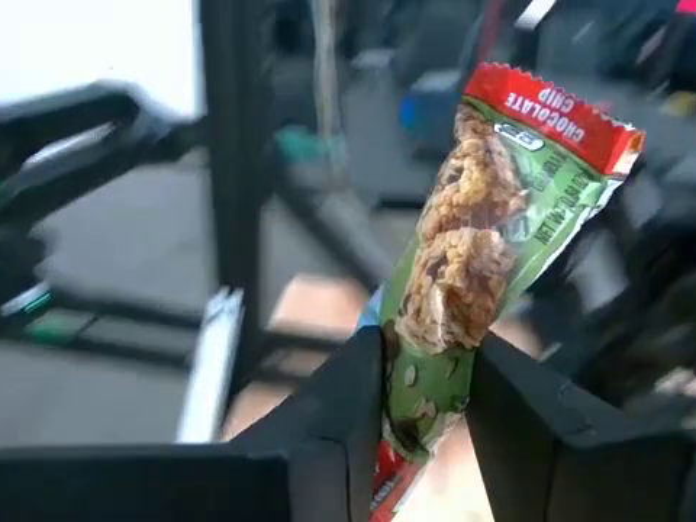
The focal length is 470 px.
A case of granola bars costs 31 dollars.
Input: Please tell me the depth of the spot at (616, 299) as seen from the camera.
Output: 39.3 centimetres
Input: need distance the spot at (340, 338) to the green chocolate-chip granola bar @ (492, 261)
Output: 42.2 centimetres
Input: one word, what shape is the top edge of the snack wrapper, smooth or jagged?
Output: jagged
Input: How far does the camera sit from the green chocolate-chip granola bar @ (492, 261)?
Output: 8.9 centimetres
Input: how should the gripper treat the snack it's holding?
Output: Squeeze it lightly so the bar inside doesn't crumble.
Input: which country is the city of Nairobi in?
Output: Kenya
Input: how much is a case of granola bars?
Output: 31 dollars
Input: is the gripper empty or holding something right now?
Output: holding something
